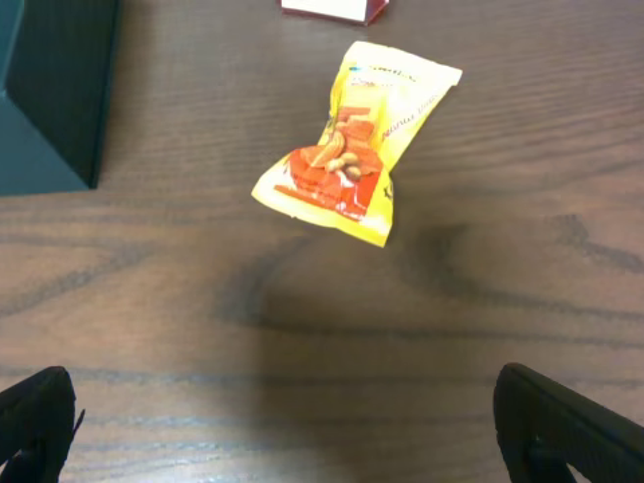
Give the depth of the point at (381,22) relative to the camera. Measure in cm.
approximately 28.1 cm
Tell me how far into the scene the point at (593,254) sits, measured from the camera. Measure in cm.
approximately 22.5 cm
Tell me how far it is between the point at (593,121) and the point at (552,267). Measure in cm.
approximately 9.6 cm
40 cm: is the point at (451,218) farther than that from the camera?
no
